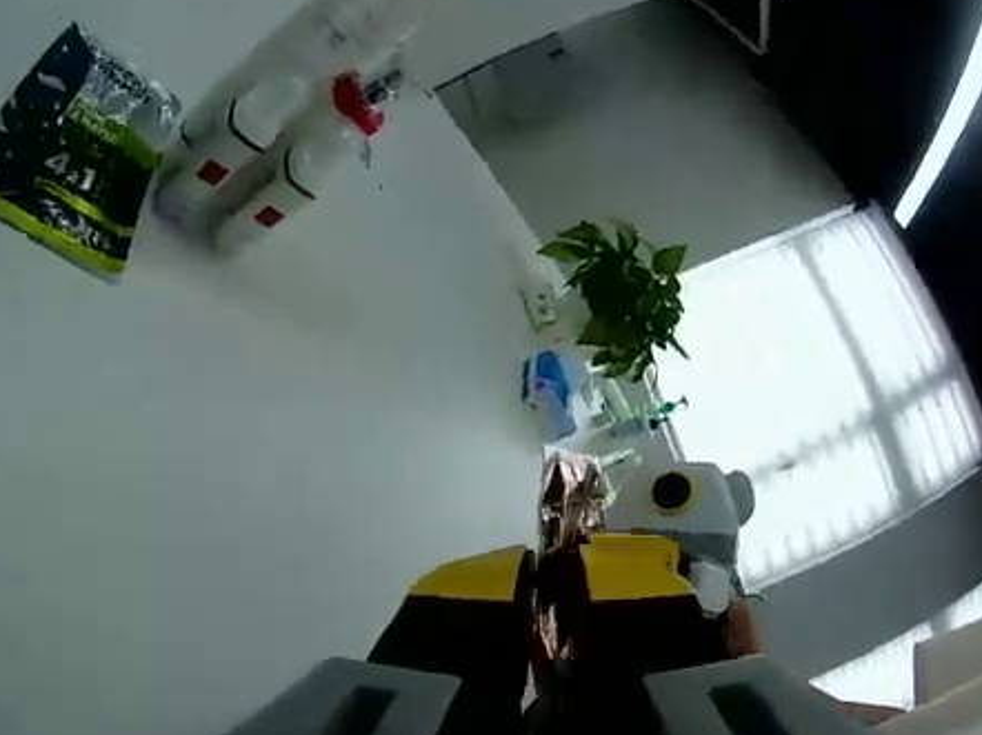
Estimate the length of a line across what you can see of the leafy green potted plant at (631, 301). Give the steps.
Physical size ~ 28.6 cm
Endpoints: (559, 303), (681, 300)
Apparent size = sqrt((681 - 559)**2 + (303 - 300)**2) = 122 px
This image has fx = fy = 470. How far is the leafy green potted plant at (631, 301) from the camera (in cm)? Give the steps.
Distance = focal length * physical size / apparent size = 470 * 28.6 / 122 = 110.2 cm
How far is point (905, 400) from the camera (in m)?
1.963
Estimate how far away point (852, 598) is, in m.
1.748
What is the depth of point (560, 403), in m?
0.730
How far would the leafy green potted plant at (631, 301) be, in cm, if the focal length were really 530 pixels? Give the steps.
Distance = focal length * physical size / apparent size = 530 * 28.6 / 122 = 124.2 cm
